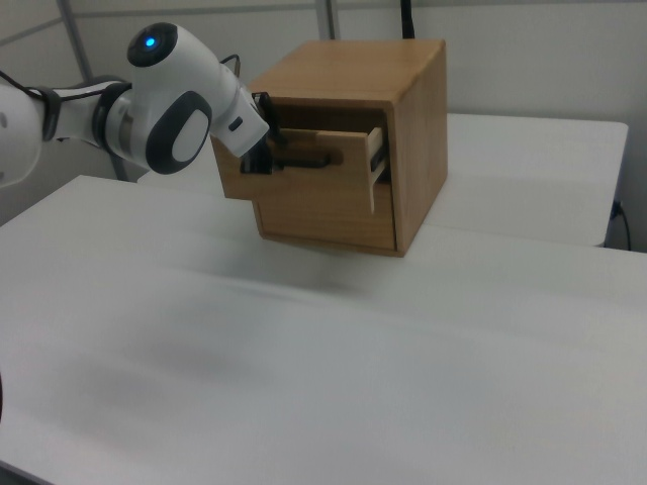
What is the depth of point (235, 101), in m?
0.849
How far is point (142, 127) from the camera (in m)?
0.758
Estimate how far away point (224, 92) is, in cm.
83.0
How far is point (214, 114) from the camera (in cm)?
84.0
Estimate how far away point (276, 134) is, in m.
1.041
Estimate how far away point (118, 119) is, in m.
0.777
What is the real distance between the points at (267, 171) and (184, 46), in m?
0.292
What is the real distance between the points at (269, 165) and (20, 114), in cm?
46.9
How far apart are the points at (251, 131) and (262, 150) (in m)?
0.155
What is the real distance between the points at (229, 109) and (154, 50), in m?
0.141
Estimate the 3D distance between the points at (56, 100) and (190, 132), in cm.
16.4
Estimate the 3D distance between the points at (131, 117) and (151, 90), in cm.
4.6
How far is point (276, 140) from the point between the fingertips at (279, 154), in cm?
2.4
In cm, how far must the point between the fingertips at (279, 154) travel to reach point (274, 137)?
3.0
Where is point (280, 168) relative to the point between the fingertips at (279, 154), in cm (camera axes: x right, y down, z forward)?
0.3, 2.6, -1.5
